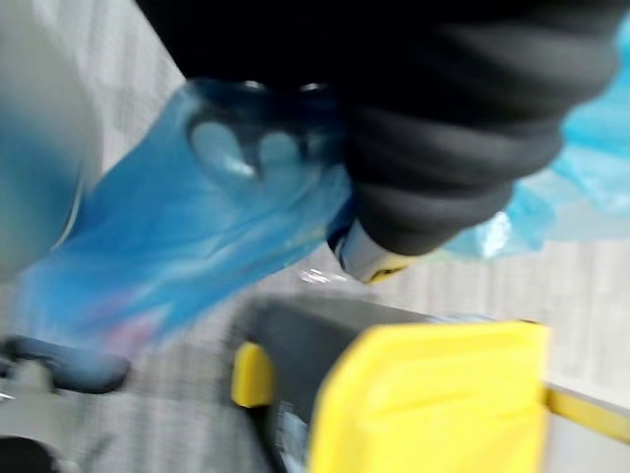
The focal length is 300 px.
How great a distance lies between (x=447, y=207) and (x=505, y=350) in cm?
33.4

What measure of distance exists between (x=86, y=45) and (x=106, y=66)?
4.0 centimetres

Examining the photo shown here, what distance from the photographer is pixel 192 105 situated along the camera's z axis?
93 millimetres

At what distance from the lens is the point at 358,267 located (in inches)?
4.06

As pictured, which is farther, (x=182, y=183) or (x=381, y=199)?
(x=182, y=183)

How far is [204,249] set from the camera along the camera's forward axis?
111mm

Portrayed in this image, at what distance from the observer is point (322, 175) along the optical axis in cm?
10.0

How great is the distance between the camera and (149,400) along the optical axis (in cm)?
53.0

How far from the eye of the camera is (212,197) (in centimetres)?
10.5

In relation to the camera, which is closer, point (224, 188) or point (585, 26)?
point (585, 26)

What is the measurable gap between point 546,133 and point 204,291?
115 mm

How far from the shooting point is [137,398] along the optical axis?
522mm

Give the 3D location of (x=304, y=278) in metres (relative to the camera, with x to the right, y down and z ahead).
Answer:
(-0.042, 0.075, 0.667)

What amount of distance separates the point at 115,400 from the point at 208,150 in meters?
0.597

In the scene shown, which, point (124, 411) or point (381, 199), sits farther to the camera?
point (124, 411)

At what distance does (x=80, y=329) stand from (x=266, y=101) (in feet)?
0.429

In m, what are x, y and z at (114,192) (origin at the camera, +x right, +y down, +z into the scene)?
(-0.077, -0.019, 0.111)

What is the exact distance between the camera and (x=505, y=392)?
31.9cm

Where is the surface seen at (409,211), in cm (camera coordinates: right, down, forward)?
(1.9, -0.8, 6.7)

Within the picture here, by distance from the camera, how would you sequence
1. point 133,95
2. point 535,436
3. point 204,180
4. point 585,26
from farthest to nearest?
point 133,95
point 535,436
point 204,180
point 585,26

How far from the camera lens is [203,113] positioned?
0.092 metres

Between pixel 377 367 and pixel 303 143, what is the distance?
0.212 m

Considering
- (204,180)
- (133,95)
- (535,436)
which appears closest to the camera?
(204,180)
